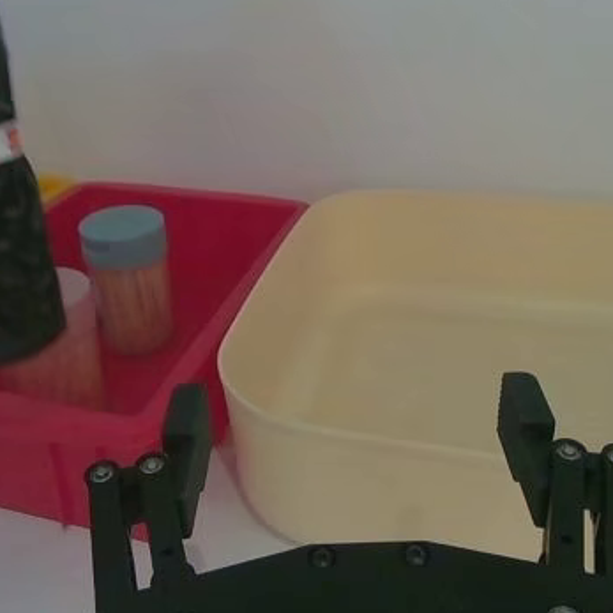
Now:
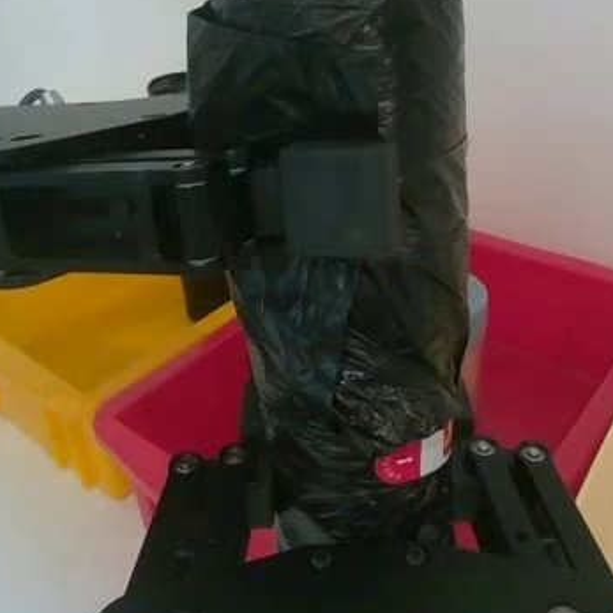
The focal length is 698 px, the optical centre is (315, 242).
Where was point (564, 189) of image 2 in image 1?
[222, 147]
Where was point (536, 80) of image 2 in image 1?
[186, 58]
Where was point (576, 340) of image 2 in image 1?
[243, 257]
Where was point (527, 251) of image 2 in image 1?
[196, 193]
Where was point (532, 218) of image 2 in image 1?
[201, 174]
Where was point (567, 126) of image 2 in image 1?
[216, 94]
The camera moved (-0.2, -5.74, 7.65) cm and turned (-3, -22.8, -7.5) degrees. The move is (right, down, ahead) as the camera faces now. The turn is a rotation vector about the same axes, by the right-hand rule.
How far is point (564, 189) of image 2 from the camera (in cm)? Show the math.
Match in image 1: (222, 147)
Lens distortion: small
Corrected for the turn = (222, 147) rotated by (3, 22.8, 7.5) degrees = (521, 113)
Shift in y = 113 − 189 = -76 px
Pixels from centre = 113 − 242 = -129 px
Depth = (focal length × move down − pixels from centre × move ahead) / shift = (698 × (-5.74) − (-129) × 7.65) / (-76) = (-4006.52 − (-986.85)) / (-76) = -3019.67 / (-76) = 39.7 cm
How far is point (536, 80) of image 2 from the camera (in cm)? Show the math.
Match in image 1: (186, 58)
Lens distortion: small
Corrected for the turn = (186, 58) rotated by (3, 22.8, 7.5) degrees = (496, 18)
Shift in y = 18 − 80 = -62 px
Pixels from centre = 18 − 242 = -224 px
Depth = (focal length × move down − pixels from centre × move ahead) / shift = (698 × (-5.74) − (-224) × 7.65) / (-62) = (-4006.52 − (-1713.6)) / (-62) = -2292.92 / (-62) = 37.0 cm
